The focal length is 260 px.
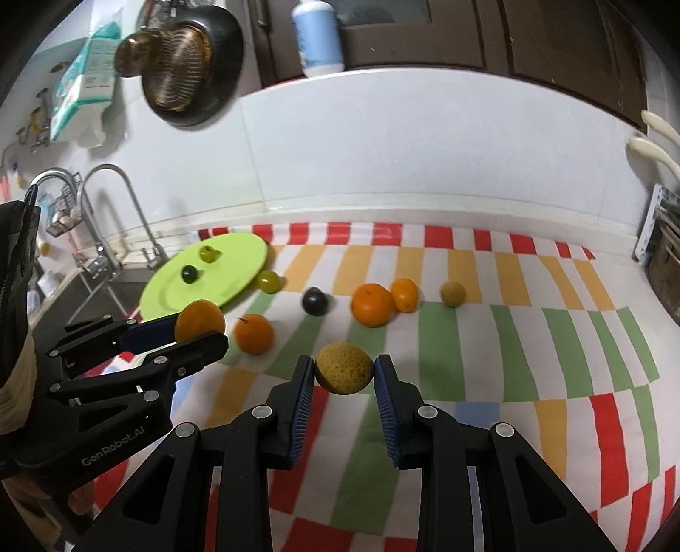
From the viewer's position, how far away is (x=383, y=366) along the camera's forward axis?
10.5 cm

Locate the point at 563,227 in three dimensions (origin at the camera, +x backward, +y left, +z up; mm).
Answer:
(-299, -349, 103)

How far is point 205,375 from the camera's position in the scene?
228 mm

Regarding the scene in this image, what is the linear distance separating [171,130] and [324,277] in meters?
0.407

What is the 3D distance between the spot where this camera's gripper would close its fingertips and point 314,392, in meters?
0.095

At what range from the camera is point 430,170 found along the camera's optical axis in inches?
12.86

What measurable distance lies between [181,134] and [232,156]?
12.5 centimetres

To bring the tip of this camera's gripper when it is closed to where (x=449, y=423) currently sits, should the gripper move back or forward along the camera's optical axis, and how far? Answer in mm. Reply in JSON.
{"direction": "back", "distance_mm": 63}

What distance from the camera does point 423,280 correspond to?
299 millimetres

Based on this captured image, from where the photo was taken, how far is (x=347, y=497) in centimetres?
13.8

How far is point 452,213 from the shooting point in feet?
1.135

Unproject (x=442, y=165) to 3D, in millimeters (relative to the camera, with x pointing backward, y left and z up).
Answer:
(-318, -137, 177)

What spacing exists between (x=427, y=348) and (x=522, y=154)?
12.04 inches

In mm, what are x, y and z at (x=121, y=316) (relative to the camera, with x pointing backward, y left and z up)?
(-369, 430, -46)

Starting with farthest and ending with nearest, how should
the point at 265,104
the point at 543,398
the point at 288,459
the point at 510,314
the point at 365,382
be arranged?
the point at 265,104, the point at 510,314, the point at 543,398, the point at 365,382, the point at 288,459

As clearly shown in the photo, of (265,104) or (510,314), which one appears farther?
(265,104)

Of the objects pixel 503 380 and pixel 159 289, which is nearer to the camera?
pixel 503 380

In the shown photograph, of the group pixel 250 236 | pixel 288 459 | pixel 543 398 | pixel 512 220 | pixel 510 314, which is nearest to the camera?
pixel 288 459

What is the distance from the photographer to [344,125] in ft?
1.014

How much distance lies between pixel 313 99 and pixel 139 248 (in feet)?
1.921

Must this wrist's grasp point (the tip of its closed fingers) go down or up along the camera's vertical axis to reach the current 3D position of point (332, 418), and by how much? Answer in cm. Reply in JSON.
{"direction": "down", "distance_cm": 6.2}

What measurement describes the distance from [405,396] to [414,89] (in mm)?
350

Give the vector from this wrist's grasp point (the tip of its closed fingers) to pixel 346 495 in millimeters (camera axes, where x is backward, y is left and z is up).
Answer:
(-10, -1, -102)

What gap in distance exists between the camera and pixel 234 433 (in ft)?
0.203

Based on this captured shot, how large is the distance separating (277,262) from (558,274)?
1.327ft

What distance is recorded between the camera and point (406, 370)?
0.697 feet

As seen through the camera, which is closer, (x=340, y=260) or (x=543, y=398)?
(x=543, y=398)
